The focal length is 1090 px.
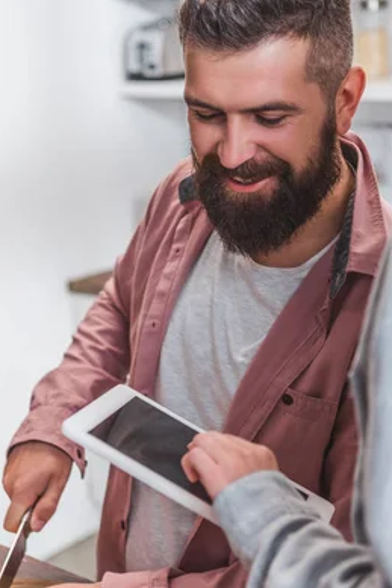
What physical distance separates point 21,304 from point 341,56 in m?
1.72

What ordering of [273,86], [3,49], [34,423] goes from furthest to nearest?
1. [3,49]
2. [34,423]
3. [273,86]

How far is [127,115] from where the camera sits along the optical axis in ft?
10.6

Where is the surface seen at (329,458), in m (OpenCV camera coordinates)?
(0.17, 0.21, 1.35)

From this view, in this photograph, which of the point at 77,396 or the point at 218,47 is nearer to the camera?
the point at 218,47

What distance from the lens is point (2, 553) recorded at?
1550mm

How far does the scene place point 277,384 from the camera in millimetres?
1369

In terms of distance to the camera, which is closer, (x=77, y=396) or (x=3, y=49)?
(x=77, y=396)

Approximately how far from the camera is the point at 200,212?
1620 mm

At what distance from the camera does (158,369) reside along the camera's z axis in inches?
62.1

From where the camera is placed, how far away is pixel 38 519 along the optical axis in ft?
4.80

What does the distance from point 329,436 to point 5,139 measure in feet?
5.75

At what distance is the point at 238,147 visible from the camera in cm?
134

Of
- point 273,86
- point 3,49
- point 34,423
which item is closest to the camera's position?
point 273,86

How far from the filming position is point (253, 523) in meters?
0.78

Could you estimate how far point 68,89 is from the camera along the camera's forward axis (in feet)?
9.92

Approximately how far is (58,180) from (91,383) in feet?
4.71

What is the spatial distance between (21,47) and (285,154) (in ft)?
5.48

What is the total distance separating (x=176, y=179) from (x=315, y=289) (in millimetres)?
403

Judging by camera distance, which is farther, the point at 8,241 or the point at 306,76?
the point at 8,241

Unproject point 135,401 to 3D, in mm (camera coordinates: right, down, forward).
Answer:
(-69, 122, 1244)

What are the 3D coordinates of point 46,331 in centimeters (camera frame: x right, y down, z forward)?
(-42, 11, 305)

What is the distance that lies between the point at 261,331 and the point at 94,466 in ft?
6.01
